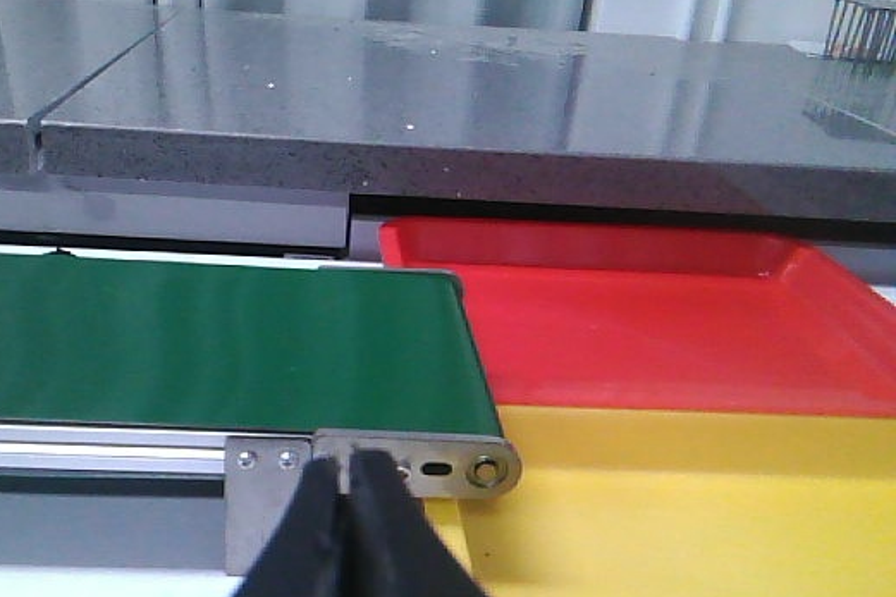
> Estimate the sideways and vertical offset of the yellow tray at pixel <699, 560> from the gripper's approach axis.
Right: 14.9 cm, then down: 16.6 cm.
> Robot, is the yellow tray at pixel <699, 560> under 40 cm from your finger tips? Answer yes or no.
Yes.
